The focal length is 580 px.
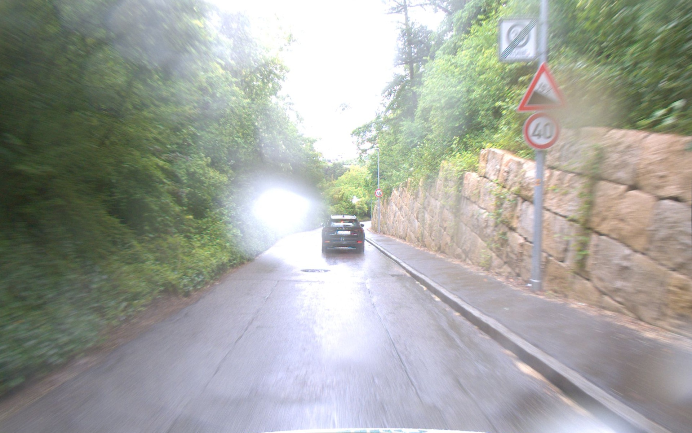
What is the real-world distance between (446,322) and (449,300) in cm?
191

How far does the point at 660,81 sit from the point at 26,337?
903 cm

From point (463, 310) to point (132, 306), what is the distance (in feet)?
16.6

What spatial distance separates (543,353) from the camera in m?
6.01

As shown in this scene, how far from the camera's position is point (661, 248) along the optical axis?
267 inches

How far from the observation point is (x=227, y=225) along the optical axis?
17149 mm

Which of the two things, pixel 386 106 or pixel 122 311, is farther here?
pixel 386 106

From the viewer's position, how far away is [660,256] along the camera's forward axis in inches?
268

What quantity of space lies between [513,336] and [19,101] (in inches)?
252

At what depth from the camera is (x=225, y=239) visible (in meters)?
15.3

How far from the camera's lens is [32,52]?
724cm

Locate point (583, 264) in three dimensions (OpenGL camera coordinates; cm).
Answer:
(351, -75, -881)

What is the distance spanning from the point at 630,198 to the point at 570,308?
166 centimetres

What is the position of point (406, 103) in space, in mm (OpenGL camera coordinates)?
(4546, 8669, -48470)

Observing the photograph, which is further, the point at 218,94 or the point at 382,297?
the point at 218,94

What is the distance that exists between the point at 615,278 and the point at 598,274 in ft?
2.79

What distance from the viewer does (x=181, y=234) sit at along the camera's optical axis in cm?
1277

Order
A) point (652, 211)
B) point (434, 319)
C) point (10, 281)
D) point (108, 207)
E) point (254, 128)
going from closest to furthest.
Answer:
point (10, 281), point (652, 211), point (434, 319), point (108, 207), point (254, 128)

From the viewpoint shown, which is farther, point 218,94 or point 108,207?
point 218,94

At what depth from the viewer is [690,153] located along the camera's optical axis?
6.54m

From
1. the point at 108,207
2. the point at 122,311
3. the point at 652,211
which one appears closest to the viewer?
the point at 652,211

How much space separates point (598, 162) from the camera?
877 centimetres

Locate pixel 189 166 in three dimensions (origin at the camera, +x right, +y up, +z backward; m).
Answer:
(-4.06, 1.11, -14.53)
